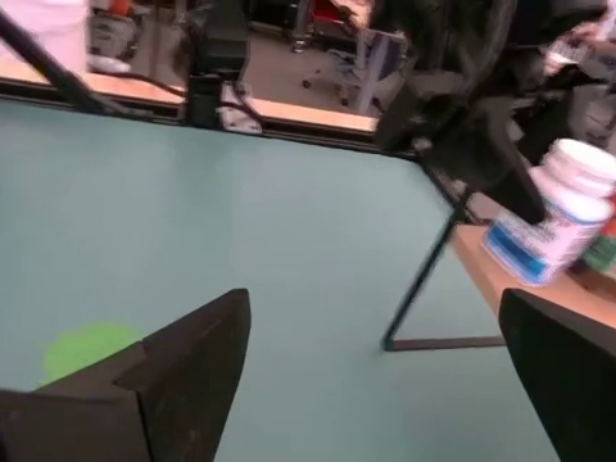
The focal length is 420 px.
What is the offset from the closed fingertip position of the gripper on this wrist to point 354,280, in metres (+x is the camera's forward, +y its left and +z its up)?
(0.332, -0.033, -0.033)

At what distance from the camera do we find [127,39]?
2.778 metres

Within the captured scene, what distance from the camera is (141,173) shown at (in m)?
0.500

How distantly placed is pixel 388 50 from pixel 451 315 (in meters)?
2.584

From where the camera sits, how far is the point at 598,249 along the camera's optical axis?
24.4cm

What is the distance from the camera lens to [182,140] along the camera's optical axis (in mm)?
581

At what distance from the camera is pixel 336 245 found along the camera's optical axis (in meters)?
0.477

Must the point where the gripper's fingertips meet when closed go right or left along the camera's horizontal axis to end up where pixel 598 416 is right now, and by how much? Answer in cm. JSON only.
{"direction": "right", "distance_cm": 3.3}

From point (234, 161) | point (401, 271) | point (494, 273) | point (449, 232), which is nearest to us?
point (494, 273)

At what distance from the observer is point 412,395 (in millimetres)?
344

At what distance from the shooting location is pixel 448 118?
234 mm

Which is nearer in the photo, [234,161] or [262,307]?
[262,307]

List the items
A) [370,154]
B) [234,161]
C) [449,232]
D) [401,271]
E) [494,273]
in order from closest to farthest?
1. [494,273]
2. [449,232]
3. [401,271]
4. [234,161]
5. [370,154]

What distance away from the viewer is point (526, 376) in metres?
0.090

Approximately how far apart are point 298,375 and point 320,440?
0.178 ft

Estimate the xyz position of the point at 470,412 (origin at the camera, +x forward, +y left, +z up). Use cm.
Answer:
(34.4, -13.9, -15.5)

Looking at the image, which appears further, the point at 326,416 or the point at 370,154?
the point at 370,154

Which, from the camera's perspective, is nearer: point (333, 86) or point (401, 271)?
point (401, 271)

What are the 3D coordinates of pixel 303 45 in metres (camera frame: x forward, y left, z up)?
(3.489, 0.033, 1.556)

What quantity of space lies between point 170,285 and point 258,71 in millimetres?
3184

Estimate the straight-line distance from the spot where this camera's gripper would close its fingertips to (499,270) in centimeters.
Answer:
18.5

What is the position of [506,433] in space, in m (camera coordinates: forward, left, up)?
(0.335, -0.166, -0.170)

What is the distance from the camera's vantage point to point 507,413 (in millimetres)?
351

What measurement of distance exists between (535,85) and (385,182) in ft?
1.171

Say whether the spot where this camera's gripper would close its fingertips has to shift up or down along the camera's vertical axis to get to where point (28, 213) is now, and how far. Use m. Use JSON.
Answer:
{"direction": "up", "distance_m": 0.036}

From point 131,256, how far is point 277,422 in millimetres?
207

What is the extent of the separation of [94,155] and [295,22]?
3.353m
